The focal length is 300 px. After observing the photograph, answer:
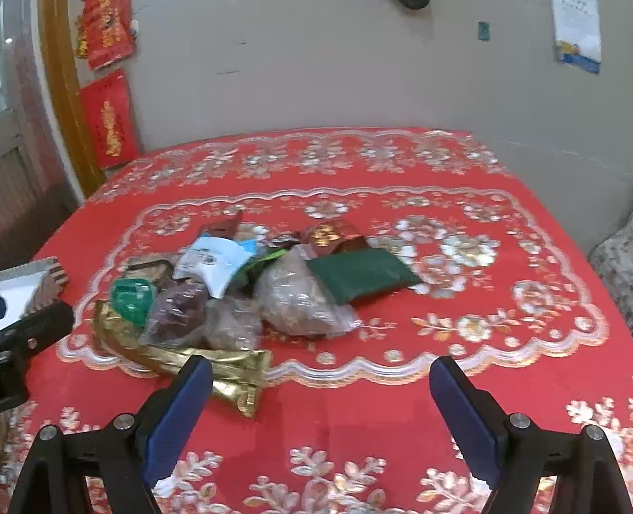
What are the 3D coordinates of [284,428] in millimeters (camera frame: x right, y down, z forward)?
(-21, 110, 171)

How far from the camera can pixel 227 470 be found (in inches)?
5.82

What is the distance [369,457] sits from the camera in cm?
15.2

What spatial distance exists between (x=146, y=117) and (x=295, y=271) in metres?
0.68

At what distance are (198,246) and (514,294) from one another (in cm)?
28.4

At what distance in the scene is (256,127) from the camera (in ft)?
2.13

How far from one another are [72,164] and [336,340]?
2.744 ft

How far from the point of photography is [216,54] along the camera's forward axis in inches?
21.11

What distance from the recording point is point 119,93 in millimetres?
561

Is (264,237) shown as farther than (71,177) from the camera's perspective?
No

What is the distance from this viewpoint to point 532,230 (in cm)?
31.0

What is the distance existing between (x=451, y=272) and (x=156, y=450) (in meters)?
0.27

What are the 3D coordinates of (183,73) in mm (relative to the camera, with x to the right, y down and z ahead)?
(-306, -431, 559)

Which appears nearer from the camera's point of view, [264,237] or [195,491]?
[195,491]

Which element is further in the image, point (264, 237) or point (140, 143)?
point (140, 143)

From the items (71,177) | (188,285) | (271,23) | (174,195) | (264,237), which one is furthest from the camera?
(71,177)

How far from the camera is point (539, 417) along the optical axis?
0.15 m

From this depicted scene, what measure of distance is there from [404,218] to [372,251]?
9.4 cm

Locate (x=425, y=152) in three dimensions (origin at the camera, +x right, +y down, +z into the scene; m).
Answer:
(0.197, -0.193, 0.505)

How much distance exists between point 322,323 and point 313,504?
122mm

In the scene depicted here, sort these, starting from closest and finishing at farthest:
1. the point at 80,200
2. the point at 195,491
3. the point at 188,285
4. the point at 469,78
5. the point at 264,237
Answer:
the point at 195,491 → the point at 188,285 → the point at 264,237 → the point at 469,78 → the point at 80,200

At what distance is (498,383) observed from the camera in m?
0.18

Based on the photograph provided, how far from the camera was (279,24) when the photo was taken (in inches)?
19.60
